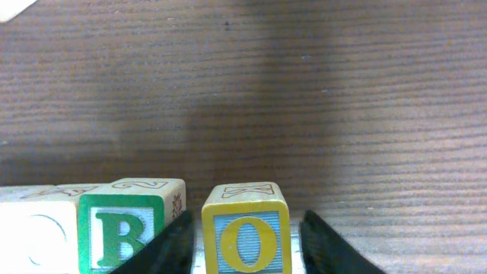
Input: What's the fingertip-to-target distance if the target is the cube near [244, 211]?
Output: 16 millimeters
